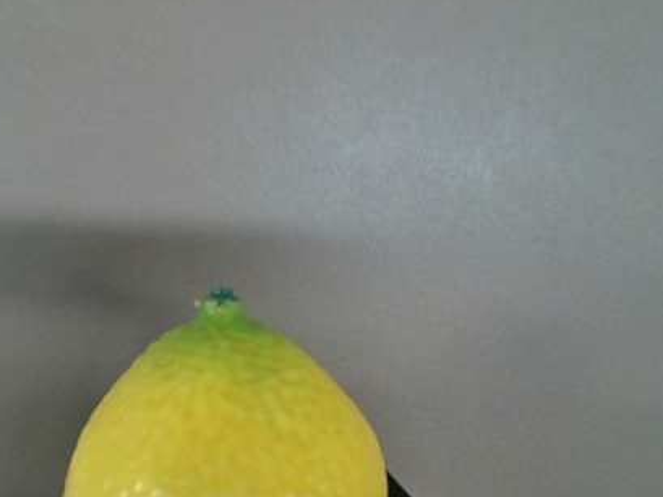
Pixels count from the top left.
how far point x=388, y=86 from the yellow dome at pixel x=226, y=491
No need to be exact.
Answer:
187 mm
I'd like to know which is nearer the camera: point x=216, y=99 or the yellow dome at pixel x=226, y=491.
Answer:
the yellow dome at pixel x=226, y=491
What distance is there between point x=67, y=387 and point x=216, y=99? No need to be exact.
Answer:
129 mm
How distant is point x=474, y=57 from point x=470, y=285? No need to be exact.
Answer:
89 mm
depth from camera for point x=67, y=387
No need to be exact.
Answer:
245 mm
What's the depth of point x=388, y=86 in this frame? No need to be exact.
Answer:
245 mm
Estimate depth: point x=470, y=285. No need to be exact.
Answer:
253 mm
